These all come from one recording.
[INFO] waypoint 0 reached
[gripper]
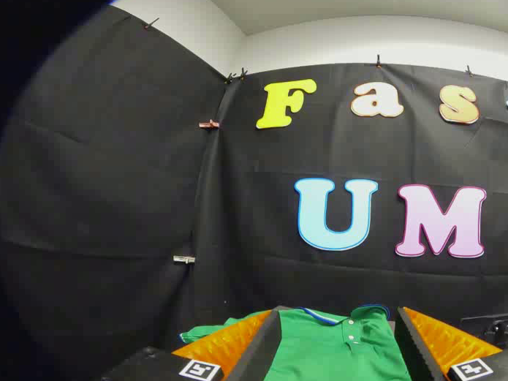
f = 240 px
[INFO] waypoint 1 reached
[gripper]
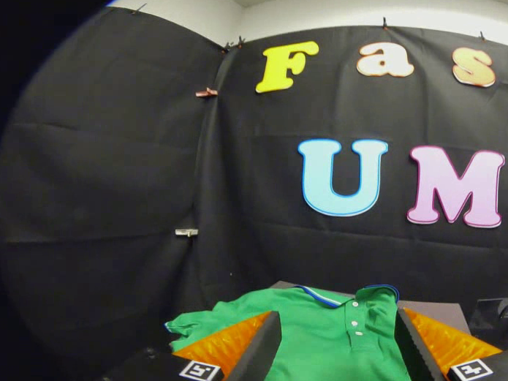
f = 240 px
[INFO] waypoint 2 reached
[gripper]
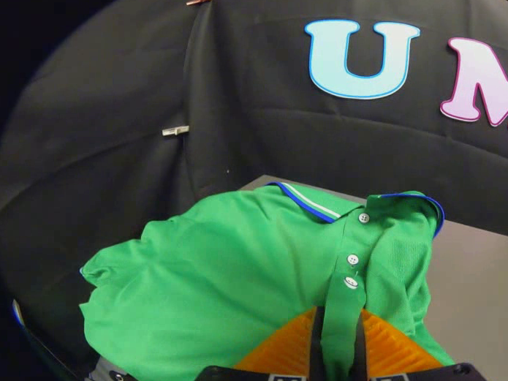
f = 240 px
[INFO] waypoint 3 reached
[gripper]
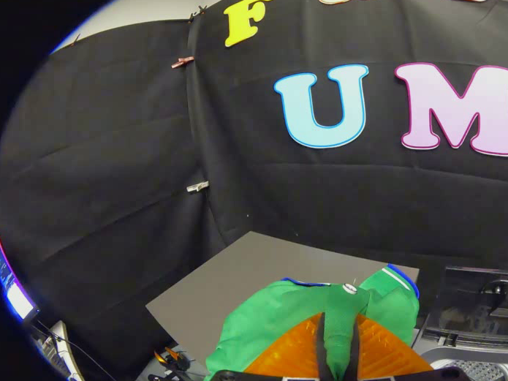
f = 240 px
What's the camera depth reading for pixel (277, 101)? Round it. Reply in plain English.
It's 86 cm away.
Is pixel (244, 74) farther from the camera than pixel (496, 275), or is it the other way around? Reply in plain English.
Pixel (244, 74) is farther.
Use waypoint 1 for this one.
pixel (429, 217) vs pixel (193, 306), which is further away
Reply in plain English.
Pixel (193, 306), by depth.
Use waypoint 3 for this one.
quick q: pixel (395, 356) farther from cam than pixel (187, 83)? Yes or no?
no
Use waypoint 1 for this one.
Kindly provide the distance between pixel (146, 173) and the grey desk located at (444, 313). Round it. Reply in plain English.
108 cm or so.
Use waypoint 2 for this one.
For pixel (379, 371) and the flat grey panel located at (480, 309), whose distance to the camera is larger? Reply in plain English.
Looks like the flat grey panel located at (480, 309).
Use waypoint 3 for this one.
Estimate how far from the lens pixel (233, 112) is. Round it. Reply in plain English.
I'd say 102 cm.
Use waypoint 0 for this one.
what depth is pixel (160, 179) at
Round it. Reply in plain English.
Roughly 102 cm.
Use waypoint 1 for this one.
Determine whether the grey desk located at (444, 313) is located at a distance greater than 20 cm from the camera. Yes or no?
yes
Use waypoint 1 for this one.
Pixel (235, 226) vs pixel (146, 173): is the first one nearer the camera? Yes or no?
no
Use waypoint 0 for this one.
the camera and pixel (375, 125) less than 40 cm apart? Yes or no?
no
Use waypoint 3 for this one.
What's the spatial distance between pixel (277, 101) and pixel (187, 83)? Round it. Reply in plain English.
The distance is about 55 cm.
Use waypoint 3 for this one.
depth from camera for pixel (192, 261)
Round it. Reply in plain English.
118 cm.
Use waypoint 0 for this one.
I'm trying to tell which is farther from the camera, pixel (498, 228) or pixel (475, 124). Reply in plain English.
Pixel (475, 124) is more distant.
